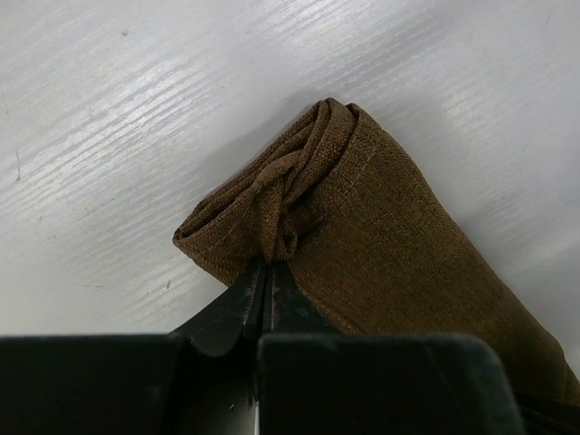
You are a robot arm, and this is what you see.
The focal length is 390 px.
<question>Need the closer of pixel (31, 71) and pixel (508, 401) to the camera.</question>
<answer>pixel (508, 401)</answer>
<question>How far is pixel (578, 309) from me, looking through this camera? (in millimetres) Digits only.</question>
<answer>195</answer>
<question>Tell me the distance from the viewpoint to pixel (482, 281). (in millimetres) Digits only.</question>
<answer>170</answer>
